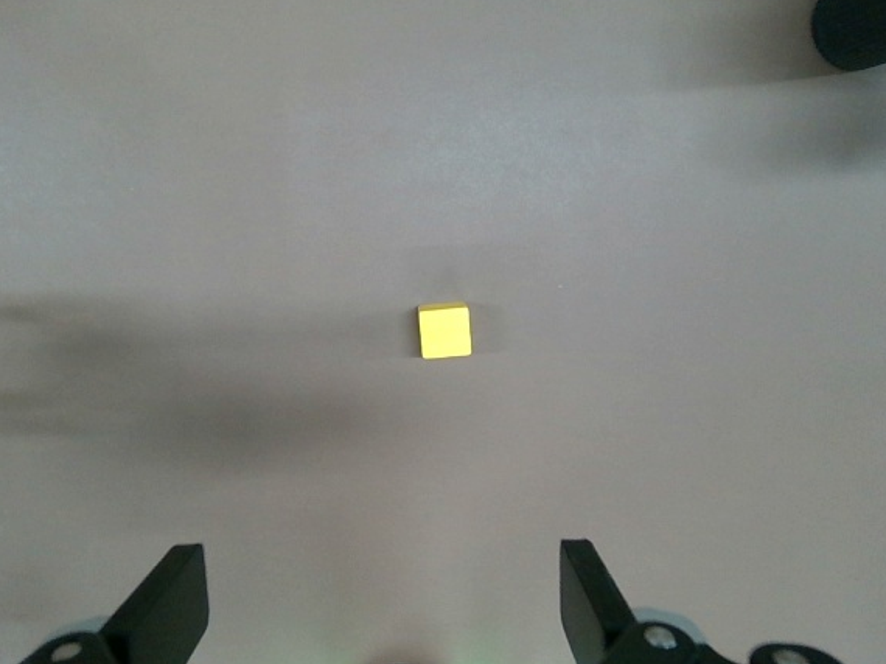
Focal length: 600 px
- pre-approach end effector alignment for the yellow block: 37 mm right, 18 mm up
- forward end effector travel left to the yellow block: 441 mm
